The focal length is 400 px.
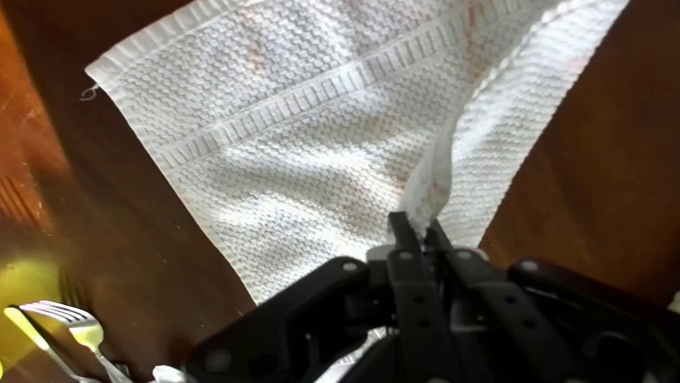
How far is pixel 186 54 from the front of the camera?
0.21 m

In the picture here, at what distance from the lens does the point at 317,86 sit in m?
0.22

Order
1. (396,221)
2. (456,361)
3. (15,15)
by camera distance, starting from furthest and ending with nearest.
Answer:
(15,15)
(396,221)
(456,361)

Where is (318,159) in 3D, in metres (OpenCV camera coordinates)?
(-0.013, -0.019, 0.234)

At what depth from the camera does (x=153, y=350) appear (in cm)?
33.3

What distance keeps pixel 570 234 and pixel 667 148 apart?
0.07m

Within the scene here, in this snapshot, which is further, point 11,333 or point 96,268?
point 11,333

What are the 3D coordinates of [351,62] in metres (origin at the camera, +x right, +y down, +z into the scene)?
(0.006, -0.069, 0.210)

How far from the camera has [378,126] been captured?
8.84 inches

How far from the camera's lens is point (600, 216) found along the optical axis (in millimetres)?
255

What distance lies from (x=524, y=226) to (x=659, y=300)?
0.13m

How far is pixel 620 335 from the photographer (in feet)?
0.32

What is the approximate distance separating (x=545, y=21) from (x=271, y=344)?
0.16 metres

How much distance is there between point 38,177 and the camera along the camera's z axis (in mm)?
258

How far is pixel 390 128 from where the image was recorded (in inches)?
8.84

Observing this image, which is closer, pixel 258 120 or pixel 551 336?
pixel 551 336

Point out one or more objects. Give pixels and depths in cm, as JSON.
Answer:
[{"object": "fork", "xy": [83, 327], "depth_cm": 31.9}, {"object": "towel", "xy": [296, 133], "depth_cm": 22.9}]

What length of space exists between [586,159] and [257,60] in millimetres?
200
